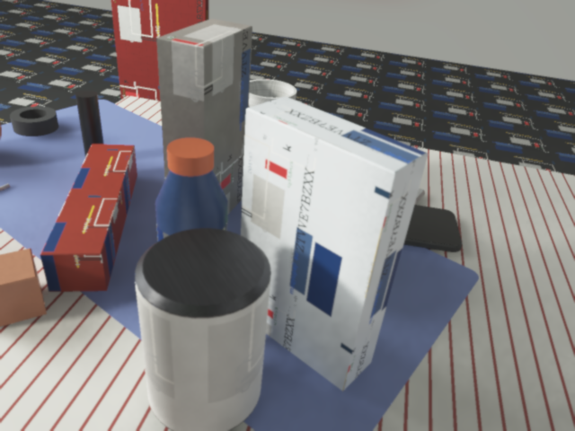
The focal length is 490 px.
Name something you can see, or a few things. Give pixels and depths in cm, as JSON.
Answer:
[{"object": "box", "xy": [91, 222], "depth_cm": 40.9}, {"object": "cylinder", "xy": [89, 118], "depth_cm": 53.7}]

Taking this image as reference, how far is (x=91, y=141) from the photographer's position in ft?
1.809

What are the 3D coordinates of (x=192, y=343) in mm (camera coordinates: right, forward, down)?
(-49, 250, 66)

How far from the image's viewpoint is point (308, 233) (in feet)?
0.985

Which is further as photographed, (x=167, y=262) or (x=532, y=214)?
(x=532, y=214)

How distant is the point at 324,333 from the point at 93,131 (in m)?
0.370

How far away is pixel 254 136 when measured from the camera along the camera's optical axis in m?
0.300

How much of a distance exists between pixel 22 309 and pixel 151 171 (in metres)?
0.241

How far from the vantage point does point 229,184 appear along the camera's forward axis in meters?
0.487

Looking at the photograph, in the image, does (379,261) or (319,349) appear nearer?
(379,261)

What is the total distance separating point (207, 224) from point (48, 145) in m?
0.370

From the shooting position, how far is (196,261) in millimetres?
269

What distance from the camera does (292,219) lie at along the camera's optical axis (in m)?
0.305

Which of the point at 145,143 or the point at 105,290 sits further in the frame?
the point at 145,143

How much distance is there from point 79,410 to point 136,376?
4.0cm

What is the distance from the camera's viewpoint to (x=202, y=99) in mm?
390

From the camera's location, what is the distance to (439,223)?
0.513m

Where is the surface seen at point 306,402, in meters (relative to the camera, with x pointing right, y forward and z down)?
(0.013, 0.328, 0.126)
